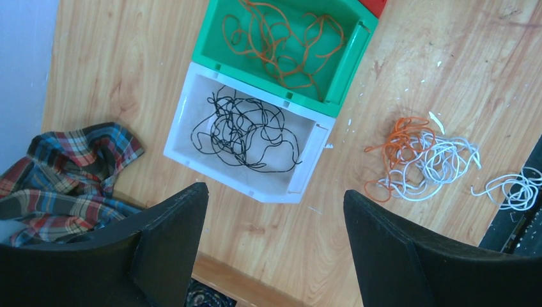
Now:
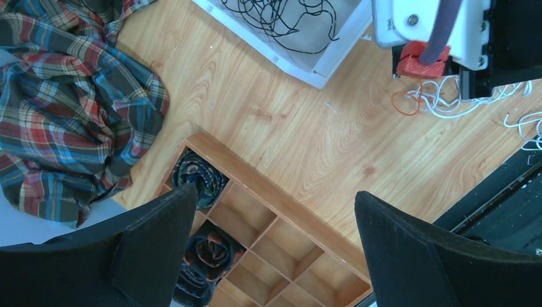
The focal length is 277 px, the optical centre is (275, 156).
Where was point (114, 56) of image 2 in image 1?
[112, 207]
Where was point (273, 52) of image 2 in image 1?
[248, 187]
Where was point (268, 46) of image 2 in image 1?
[242, 181]
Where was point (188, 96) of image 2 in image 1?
hidden
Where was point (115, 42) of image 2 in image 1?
[112, 192]
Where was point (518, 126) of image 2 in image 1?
[486, 193]
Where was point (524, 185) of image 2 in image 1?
[518, 244]
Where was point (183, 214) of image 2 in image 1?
on the gripper
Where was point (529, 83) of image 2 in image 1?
[476, 159]
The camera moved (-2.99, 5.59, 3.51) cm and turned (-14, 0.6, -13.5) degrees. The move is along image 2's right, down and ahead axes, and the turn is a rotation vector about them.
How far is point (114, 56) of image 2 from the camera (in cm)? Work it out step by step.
Same point in image 1: (112, 207)
Lens distortion: small
With the camera's turn undone = (112, 207) rotated by (14, -0.6, 13.5) degrees = (108, 99)
Shift in y = 99 - 56 = 43 px
Pixels from centre = 99 - 156 = -57 px
Depth = (focal length · move down - pixels from centre · move ahead) / shift = (277 · 5.59 - (-57) · 3.51) / 43 = (1548.43 - (-200.07)) / 43 = 1748.5 / 43 = 40.7 cm
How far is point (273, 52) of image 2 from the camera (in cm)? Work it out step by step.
Same point in image 1: (248, 187)
Lens distortion: small
With the camera's turn undone = (248, 187) rotated by (14, -0.6, 13.5) degrees = (246, 112)
Shift in y = 112 - 52 = 60 px
Pixels from centre = 112 - 156 = -44 px
Depth = (focal length · move down - pixels from centre · move ahead) / shift = (277 · 5.59 - (-44) · 3.51) / 60 = (1548.43 - (-154.44)) / 60 = 1702.87 / 60 = 28.4 cm
